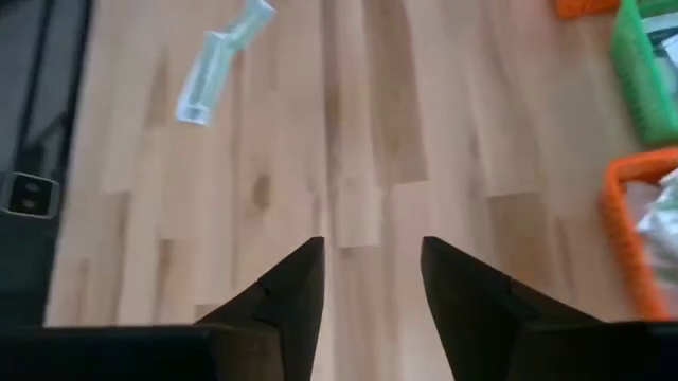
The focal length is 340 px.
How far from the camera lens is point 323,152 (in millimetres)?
315

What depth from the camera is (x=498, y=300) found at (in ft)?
0.213

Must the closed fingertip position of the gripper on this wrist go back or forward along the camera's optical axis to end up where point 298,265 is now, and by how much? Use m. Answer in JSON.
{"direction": "back", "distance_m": 0.026}

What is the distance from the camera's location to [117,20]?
1.421 feet

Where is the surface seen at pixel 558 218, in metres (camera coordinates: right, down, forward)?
(0.158, 0.021, 0.252)

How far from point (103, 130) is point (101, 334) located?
0.450m

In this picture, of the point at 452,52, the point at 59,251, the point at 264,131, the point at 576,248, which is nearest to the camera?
the point at 576,248

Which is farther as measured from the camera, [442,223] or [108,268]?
[108,268]

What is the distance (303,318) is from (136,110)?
0.407m

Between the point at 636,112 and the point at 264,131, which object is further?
the point at 264,131

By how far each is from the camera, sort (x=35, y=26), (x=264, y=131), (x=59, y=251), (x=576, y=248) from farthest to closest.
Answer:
(x=35, y=26)
(x=59, y=251)
(x=264, y=131)
(x=576, y=248)

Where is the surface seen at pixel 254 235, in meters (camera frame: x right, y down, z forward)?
(-0.083, 0.042, 0.313)

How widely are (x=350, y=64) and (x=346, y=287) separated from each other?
0.207m

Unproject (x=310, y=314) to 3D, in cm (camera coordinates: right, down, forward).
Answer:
(-0.8, 3.0, 8.2)

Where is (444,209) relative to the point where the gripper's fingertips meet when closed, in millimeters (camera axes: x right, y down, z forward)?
(69, -3, 166)

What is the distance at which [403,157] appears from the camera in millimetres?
294

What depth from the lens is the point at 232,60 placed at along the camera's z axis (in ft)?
1.208

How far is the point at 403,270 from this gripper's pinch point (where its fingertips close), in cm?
17.3

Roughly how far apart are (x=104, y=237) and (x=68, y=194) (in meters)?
0.081

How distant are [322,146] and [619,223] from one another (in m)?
0.227

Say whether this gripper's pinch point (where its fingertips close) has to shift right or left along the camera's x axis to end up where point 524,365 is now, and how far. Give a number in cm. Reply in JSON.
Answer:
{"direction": "right", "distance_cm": 1.9}

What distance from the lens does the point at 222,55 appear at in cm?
37.2

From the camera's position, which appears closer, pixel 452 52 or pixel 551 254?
pixel 551 254

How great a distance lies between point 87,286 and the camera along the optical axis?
1.143 feet

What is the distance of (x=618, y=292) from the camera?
0.231 meters

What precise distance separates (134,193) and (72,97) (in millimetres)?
175

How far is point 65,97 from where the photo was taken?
42.3 centimetres
